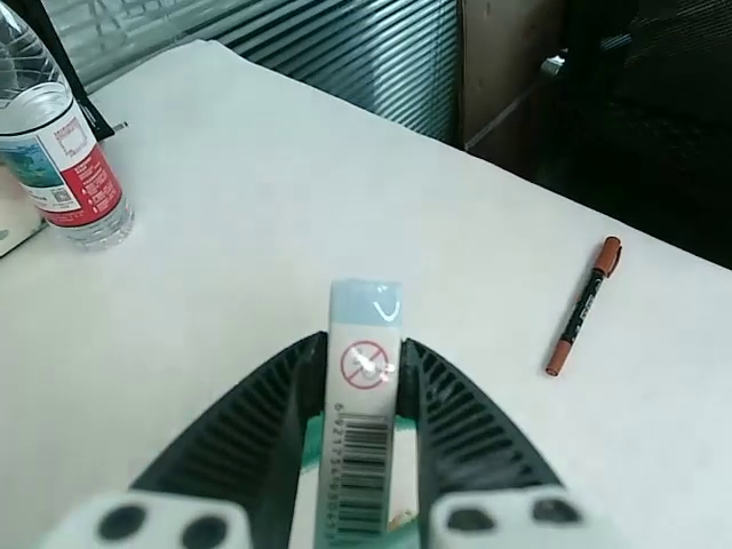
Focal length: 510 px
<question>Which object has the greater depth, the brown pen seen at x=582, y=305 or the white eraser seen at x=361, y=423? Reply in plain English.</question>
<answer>The brown pen lies farther out.</answer>
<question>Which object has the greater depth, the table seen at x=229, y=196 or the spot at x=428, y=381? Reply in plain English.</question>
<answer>The table seen at x=229, y=196 lies farther out.</answer>
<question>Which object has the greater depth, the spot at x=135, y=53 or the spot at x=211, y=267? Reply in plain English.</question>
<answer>The spot at x=135, y=53 lies farther out.</answer>
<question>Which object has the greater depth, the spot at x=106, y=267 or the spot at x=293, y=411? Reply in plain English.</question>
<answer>The spot at x=106, y=267 lies farther out.</answer>
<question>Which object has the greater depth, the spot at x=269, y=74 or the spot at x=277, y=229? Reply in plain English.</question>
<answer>The spot at x=269, y=74 lies farther out.</answer>
